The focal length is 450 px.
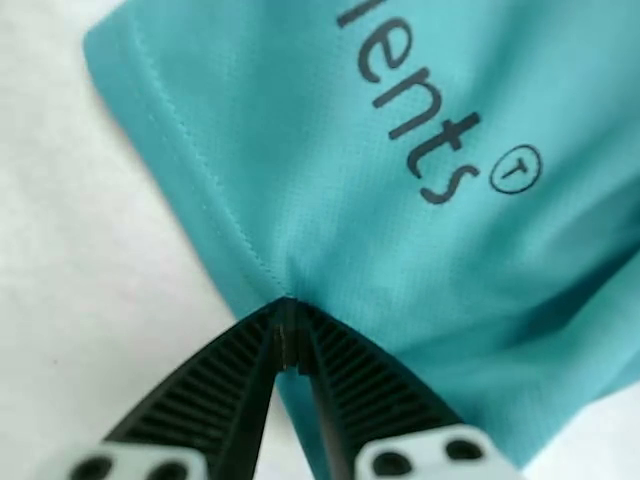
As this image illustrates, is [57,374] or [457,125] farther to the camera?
[57,374]

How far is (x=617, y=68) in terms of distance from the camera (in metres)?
0.109

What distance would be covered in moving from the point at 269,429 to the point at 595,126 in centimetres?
11.9

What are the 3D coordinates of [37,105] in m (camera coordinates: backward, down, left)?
(-0.118, -0.035, 0.073)

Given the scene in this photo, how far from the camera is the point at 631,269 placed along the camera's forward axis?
114mm

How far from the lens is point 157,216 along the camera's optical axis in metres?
0.121

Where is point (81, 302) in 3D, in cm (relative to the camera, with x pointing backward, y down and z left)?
(-12.9, 1.8, 6.8)

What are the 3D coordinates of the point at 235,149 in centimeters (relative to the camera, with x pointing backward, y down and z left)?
(-11.8, -2.4, 2.2)

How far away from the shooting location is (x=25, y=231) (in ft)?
0.412

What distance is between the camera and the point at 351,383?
0.283 ft

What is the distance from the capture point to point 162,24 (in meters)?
0.110

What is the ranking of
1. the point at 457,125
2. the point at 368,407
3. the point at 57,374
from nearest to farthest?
1. the point at 368,407
2. the point at 457,125
3. the point at 57,374

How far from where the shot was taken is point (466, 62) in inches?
4.13

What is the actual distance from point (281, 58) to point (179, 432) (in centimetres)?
8.4

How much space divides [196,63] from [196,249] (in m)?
0.047

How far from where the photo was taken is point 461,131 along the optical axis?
10.7 cm

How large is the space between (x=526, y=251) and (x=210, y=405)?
84 millimetres

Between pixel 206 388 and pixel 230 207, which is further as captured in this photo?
pixel 230 207

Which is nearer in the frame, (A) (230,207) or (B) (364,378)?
(B) (364,378)

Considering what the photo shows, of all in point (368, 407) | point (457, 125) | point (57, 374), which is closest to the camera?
point (368, 407)

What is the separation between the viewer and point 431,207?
0.115m

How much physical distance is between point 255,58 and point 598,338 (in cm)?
10.9

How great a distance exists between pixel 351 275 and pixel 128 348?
68 mm
